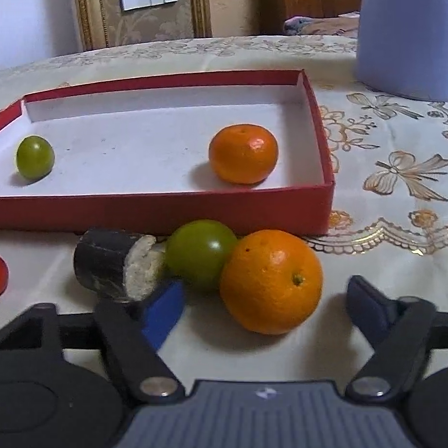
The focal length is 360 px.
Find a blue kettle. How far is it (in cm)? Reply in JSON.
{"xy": [422, 38], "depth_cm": 33.4}
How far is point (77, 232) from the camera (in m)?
0.201
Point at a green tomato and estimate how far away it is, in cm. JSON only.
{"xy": [33, 154], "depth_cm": 24.1}
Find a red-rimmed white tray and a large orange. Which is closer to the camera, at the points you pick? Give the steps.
Red-rimmed white tray: at (130, 144), depth ≈ 29.1 cm
Large orange: at (270, 286), depth ≈ 13.2 cm
Depths: 13.2 < 29.1
Closer to the camera: large orange
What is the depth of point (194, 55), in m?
0.530
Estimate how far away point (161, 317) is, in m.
0.109
